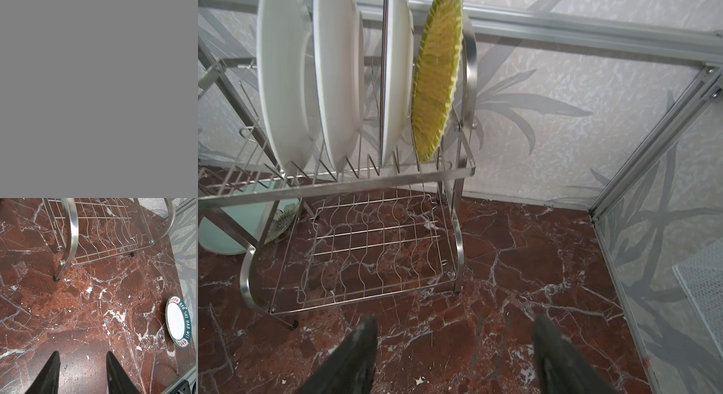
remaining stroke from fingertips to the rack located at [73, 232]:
0.096m
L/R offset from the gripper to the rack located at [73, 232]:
left 0.012m
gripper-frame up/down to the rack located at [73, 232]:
up 0.093m
